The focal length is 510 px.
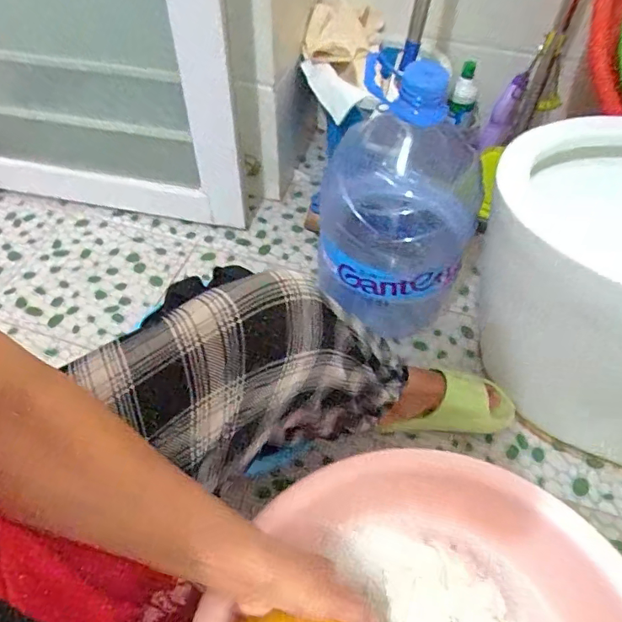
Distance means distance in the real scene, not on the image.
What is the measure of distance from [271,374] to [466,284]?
680 mm

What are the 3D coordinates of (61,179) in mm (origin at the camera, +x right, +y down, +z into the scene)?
(-546, -287, 1113)

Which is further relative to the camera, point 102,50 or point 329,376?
point 102,50

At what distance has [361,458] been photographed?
19.28 inches

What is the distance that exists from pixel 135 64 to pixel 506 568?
0.929 meters

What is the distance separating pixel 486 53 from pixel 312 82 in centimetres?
41.6

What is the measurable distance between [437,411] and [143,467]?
543 millimetres

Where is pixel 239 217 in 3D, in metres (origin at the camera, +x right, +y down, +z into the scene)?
(-0.156, -0.206, 1.117)

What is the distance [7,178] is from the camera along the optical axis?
3.768 feet

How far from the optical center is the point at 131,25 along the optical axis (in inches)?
33.10

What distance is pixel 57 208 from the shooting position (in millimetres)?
1164

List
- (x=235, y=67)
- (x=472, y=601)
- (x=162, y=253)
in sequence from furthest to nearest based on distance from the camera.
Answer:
(x=162, y=253) → (x=235, y=67) → (x=472, y=601)

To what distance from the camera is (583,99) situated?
1.007m

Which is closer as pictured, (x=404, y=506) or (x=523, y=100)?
(x=404, y=506)

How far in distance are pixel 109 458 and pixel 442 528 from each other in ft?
1.171

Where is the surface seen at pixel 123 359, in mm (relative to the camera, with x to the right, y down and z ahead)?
(-150, 39, 407)

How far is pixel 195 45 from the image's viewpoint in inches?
32.50

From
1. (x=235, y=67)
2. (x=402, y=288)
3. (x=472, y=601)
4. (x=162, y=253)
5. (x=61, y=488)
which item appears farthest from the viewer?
(x=162, y=253)

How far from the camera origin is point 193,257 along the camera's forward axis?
3.551 ft

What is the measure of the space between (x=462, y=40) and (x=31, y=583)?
4.044ft

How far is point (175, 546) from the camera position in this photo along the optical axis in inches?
14.06

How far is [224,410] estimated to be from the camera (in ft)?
1.339
